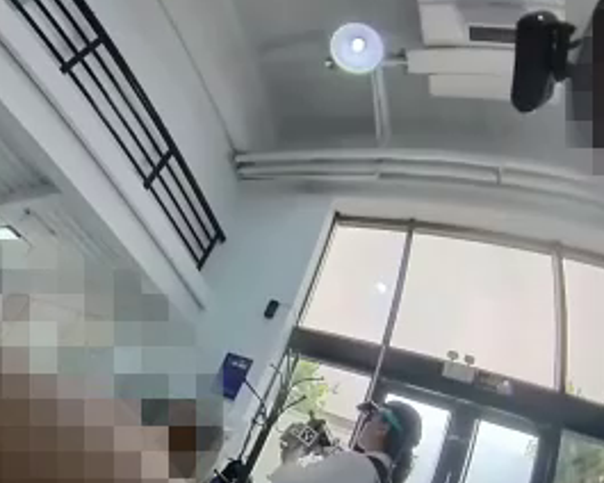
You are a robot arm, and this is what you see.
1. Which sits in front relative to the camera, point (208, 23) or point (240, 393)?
point (240, 393)
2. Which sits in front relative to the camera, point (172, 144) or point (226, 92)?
point (172, 144)
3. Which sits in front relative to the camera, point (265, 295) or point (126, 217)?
point (126, 217)
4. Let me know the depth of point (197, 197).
about 3.97 m
